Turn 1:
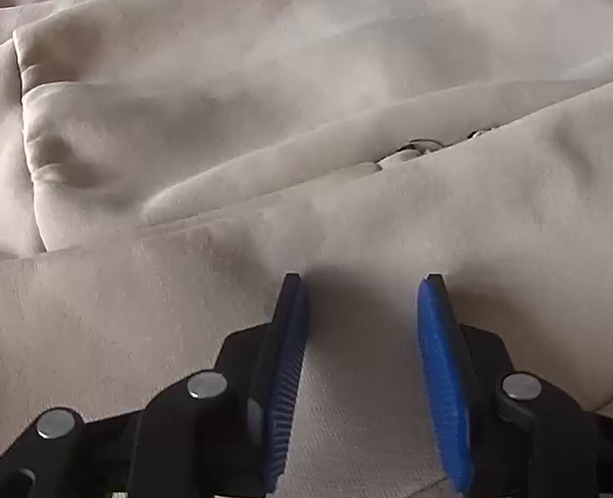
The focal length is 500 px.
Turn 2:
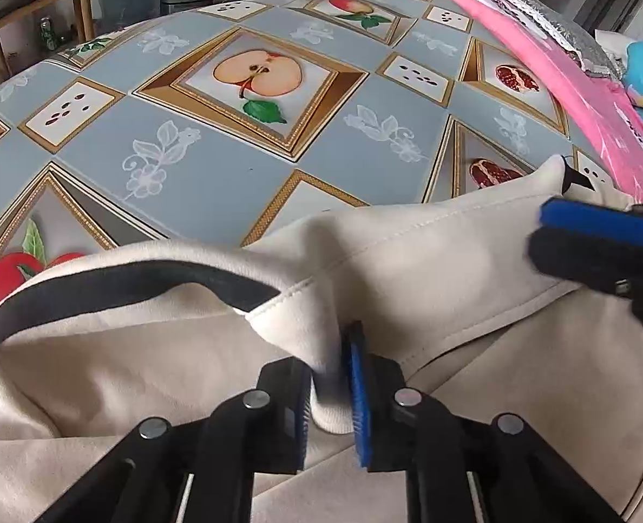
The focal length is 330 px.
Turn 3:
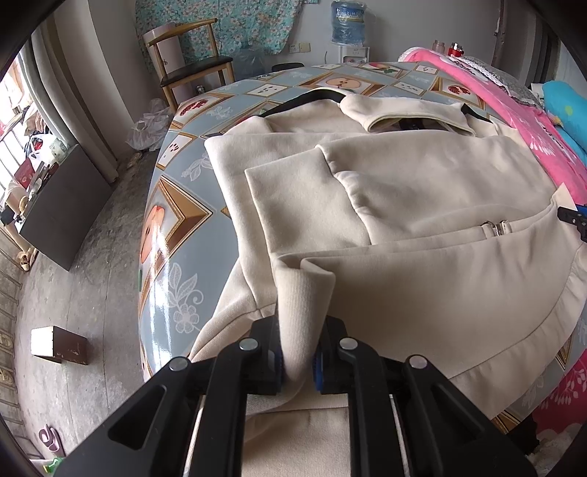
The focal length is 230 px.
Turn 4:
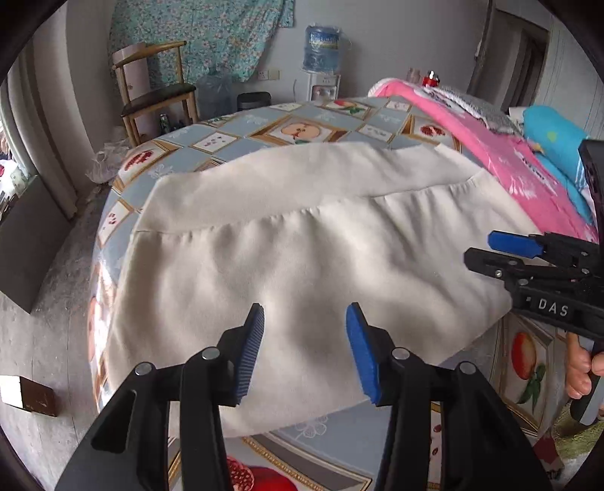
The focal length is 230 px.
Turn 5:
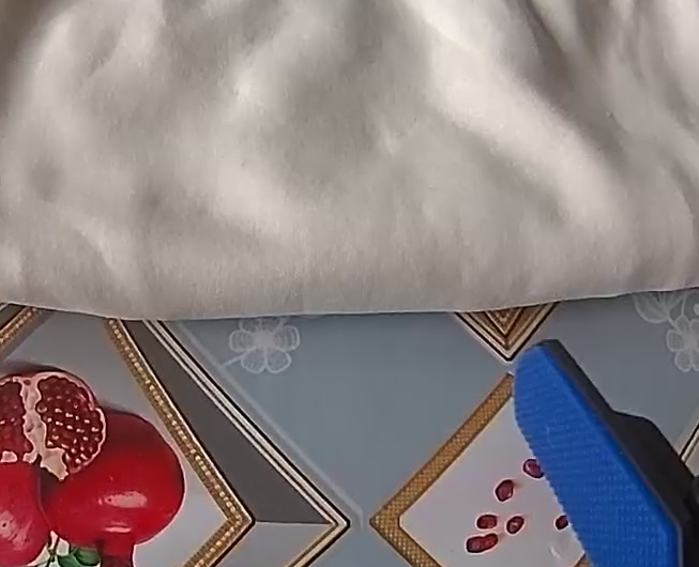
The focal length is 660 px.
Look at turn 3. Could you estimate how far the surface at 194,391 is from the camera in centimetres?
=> Roughly 6.4cm.
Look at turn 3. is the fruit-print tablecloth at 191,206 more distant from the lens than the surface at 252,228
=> Yes.
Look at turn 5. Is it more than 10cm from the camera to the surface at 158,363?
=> Yes.
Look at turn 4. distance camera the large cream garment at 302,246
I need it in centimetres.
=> Roughly 17.6cm.
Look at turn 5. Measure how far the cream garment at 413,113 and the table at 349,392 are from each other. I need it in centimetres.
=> Roughly 9.7cm.
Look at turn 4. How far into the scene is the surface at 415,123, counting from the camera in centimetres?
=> Roughly 41.8cm.
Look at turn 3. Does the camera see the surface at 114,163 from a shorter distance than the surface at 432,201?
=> No.
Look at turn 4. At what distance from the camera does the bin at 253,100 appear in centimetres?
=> Roughly 125.0cm.
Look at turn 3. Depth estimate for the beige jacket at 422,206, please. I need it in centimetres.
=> Roughly 16.0cm.
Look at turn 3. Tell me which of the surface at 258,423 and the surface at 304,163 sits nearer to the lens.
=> The surface at 258,423.
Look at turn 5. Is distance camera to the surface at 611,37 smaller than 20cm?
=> No.
